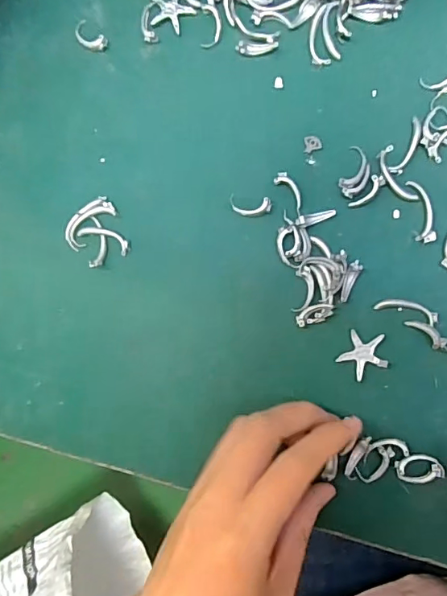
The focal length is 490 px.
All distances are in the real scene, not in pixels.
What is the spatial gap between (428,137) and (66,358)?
0.726 ft

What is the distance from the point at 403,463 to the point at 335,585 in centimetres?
15.6

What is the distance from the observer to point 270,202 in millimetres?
252

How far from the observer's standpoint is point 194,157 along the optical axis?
0.265 meters

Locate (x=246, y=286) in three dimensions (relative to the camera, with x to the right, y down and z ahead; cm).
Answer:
(1.2, -0.6, 25.6)

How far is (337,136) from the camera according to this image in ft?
0.830

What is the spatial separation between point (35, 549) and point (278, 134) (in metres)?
0.847

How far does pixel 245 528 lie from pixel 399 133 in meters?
0.199

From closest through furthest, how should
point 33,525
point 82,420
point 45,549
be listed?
point 82,420 → point 45,549 → point 33,525

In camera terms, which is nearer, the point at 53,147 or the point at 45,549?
the point at 53,147

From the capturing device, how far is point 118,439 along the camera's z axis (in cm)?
26.2

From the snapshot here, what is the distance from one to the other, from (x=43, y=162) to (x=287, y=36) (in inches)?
5.85

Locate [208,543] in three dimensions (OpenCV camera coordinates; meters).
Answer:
(-0.006, 0.096, 0.185)

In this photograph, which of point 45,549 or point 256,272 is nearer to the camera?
point 256,272

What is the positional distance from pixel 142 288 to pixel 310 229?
9.5cm

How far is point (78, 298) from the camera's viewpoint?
27.0cm

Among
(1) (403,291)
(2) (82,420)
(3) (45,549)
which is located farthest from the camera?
(3) (45,549)

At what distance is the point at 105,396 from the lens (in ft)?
0.869

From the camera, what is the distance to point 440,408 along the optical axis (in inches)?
9.26

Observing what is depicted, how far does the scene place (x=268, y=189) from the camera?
0.254 m

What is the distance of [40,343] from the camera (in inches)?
10.73

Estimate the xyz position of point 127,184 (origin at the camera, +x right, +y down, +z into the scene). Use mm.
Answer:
(-52, -61, 270)
